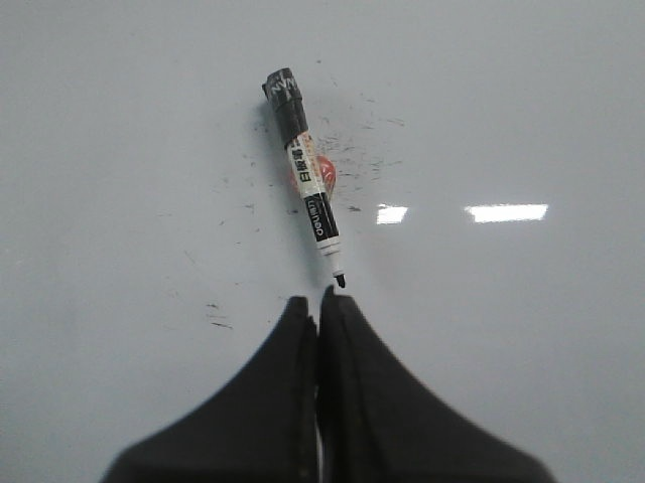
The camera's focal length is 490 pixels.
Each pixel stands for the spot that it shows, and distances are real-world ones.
Query: What's the length of the vector from point column 179, row 178 to point column 247, row 78?
Result: 8.0 cm.
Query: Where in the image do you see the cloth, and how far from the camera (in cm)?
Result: No cloth in this image.
Query: Find the marker pen and give the pixel.
Result: column 307, row 178
Query: Tell me the distance from the camera to point column 387, row 320.
Result: 32.0 cm.
Query: From the camera, how far is the scale?
Result: Not in the image.
